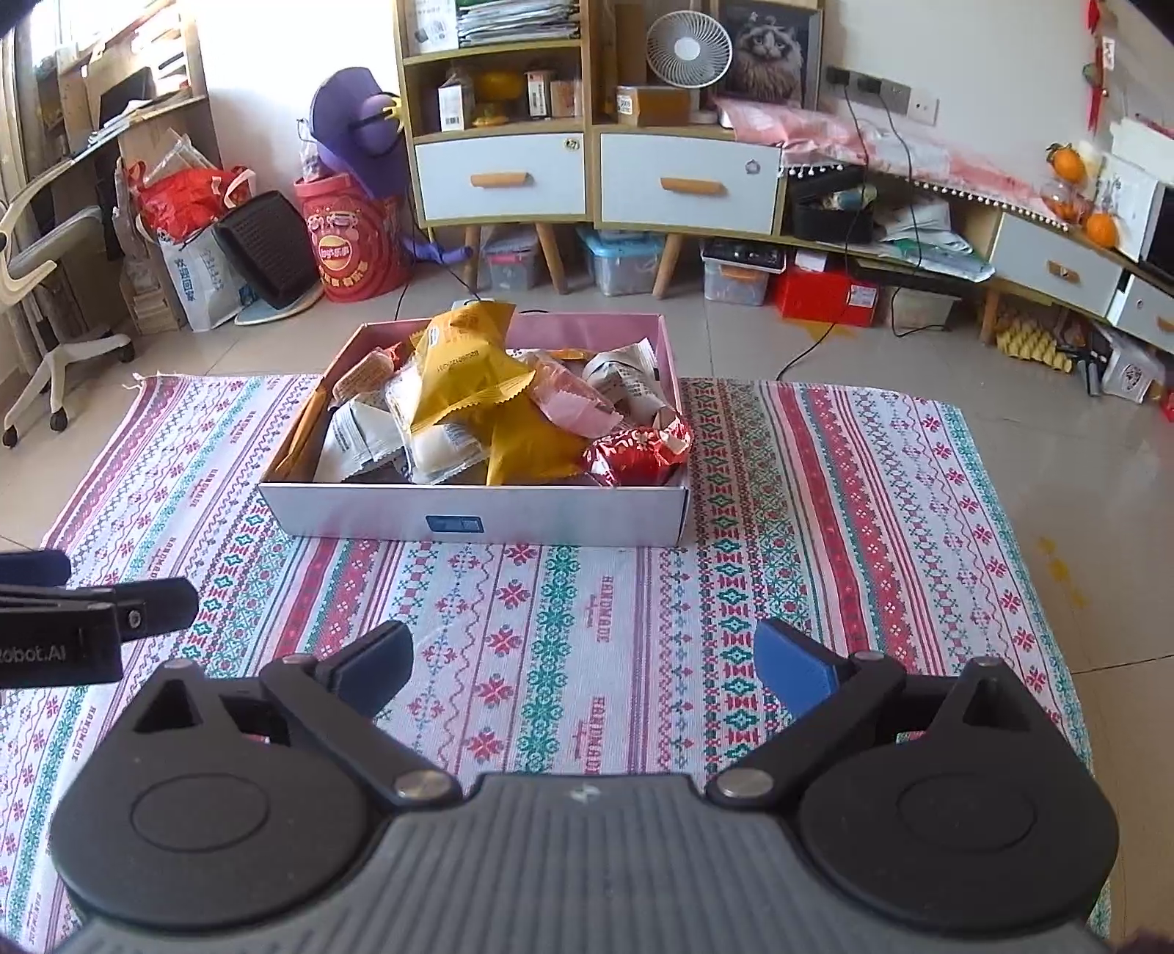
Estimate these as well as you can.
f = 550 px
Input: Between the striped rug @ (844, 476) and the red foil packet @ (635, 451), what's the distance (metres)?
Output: 0.165 m
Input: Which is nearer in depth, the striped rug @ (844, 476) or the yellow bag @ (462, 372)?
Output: the yellow bag
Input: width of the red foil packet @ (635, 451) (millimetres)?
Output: 31 mm
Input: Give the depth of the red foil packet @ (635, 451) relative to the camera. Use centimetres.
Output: 28.4 cm
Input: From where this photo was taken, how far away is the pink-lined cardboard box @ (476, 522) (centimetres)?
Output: 29.6 cm
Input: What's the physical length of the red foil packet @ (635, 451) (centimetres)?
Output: 5.8 cm
